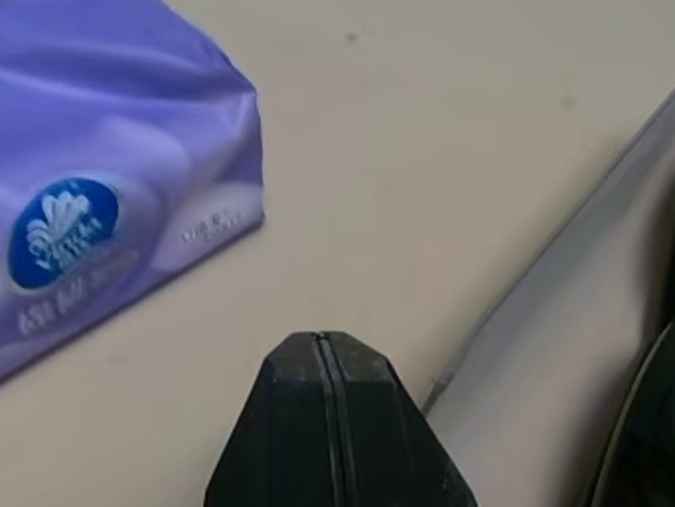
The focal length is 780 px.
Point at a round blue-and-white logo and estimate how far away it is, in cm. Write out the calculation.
Location: (68, 219)
Edges: (8, 267), (109, 188)
Size in the image = √((109 - 8)² + (267 - 188)²) = 128 px
Physical size ≈ 2.7 cm
Depth = focal length · physical size / size in the image = 780 · 2.7 / 128 = 16.5 cm
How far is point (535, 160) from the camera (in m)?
0.226
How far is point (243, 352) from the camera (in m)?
0.185
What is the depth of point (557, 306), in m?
0.188
